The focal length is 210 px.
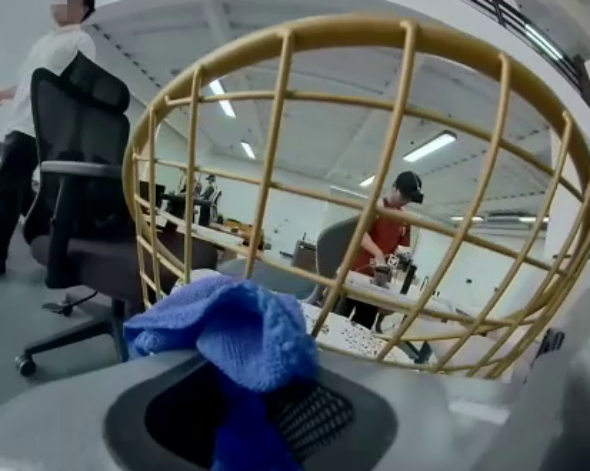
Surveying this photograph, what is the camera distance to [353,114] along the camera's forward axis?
123.80 inches

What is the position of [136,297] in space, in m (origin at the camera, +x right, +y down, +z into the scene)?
(-0.334, 0.137, 0.372)

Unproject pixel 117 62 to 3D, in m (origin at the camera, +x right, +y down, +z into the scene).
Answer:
(-2.434, -2.677, 1.998)

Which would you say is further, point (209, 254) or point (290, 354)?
point (209, 254)

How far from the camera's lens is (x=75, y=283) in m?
0.335

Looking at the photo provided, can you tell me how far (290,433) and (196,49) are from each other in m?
3.374

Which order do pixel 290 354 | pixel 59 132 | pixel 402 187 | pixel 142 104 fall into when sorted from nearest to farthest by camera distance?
1. pixel 290 354
2. pixel 59 132
3. pixel 402 187
4. pixel 142 104

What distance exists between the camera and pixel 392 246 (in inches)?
64.03

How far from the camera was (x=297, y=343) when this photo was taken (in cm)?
7.5

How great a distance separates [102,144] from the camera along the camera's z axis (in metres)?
0.601

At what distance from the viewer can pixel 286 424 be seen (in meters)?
0.078

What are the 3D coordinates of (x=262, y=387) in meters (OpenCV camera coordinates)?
(-0.010, 0.056, 0.070)

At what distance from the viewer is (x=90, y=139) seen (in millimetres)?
540

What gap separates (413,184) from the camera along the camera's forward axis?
142.8 cm

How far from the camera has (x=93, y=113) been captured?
55.1 centimetres

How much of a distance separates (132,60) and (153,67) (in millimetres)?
368

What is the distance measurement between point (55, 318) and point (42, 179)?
2.144ft

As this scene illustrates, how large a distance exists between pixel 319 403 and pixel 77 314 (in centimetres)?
113.7

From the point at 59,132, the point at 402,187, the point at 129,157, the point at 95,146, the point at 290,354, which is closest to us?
the point at 290,354

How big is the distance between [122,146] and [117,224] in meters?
0.366

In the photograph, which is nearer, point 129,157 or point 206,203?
point 129,157

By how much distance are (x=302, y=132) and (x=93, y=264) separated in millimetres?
4424
